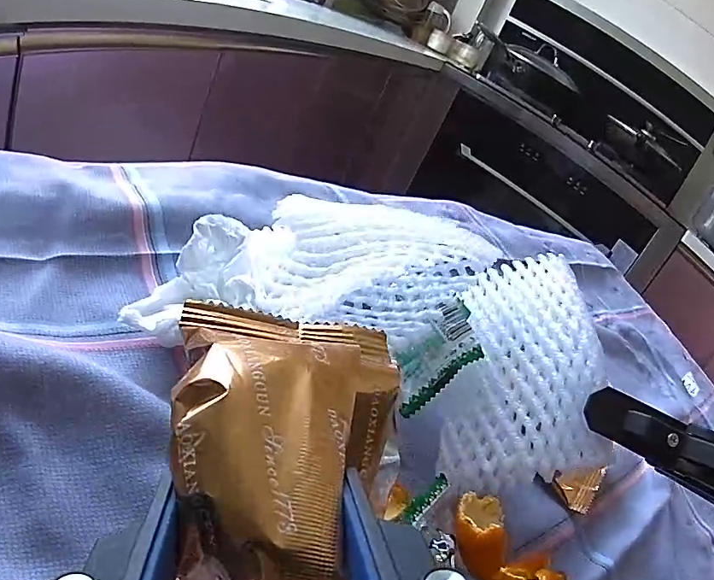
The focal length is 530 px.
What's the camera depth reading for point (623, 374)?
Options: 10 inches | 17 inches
17 inches
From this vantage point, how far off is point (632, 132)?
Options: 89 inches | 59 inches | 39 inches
59 inches
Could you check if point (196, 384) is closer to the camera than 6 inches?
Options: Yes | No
Yes
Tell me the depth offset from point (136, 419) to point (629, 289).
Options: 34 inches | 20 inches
20 inches
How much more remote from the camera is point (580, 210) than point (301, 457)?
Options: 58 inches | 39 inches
58 inches
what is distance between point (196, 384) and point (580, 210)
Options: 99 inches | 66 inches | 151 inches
66 inches
